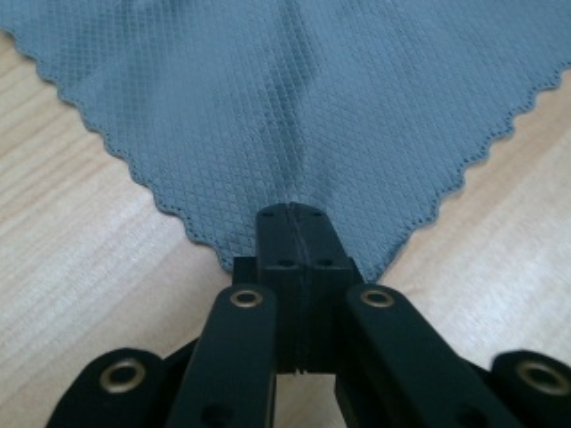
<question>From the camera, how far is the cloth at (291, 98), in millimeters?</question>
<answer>Somewhere near 132 millimeters.</answer>
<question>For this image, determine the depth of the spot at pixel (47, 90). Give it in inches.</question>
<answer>5.1 inches.</answer>
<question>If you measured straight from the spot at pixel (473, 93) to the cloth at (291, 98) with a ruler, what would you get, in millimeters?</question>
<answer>Approximately 62 millimeters.</answer>
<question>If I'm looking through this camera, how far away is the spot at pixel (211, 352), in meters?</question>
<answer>It's about 0.058 meters away.</answer>
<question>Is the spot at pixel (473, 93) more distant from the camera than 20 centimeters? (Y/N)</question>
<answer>N</answer>
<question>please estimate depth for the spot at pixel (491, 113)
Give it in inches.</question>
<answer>Depth: 5.3 inches.</answer>
